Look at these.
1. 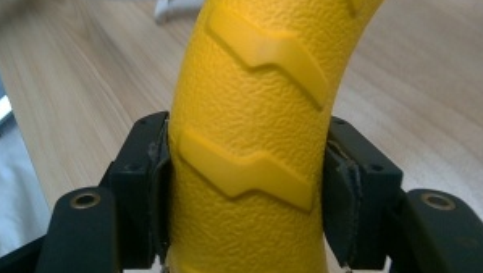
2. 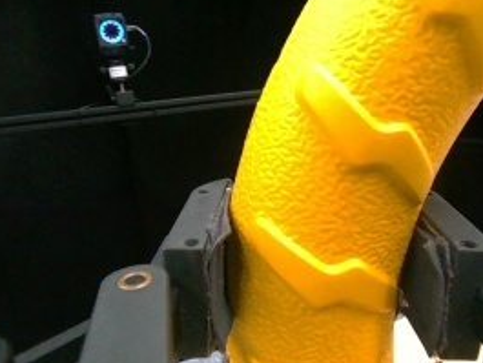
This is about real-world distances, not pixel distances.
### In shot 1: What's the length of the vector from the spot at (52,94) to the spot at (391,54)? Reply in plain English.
Estimated: 27.3 centimeters.

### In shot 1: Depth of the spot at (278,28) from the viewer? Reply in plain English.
The spot at (278,28) sits about 6.9 centimeters away.

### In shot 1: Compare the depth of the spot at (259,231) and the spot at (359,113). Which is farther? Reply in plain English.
The spot at (359,113) is further.

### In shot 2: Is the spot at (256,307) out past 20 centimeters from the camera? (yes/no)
no

